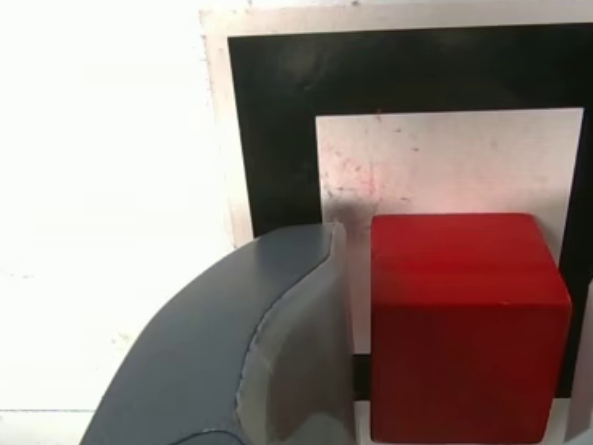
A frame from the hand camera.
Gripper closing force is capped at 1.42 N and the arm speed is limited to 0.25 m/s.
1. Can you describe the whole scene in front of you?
You are looking at a bright white surface with a thick black square outline on it. A glossy red block rests over the lower part of the outline, with a grey gripper finger to its left and a sliver of another at the right edge. There are some faint reddish marks and smudges inside the outline.
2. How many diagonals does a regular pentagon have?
Five diagonals
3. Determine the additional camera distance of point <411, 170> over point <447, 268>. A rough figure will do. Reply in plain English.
From the camera, point <411, 170> is more distant than point <447, 268> by 0.02 meters.
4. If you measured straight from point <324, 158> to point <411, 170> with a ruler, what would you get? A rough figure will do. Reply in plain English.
Going straight from point <324, 158> to point <411, 170> covers 0.02 meters.
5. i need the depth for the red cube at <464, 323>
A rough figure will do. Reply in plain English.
The depth of the red cube at <464, 323> is 0.12 meters.
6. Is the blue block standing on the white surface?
The block on the white surface is red, not blue.
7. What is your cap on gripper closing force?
1.42 N
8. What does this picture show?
A red block sits by a grey gripper finger, over a black square outline on a white surface.
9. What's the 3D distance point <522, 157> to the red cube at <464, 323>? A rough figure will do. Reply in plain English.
Point <522, 157> and the red cube at <464, 323> sit about 0.05 meters from each other.
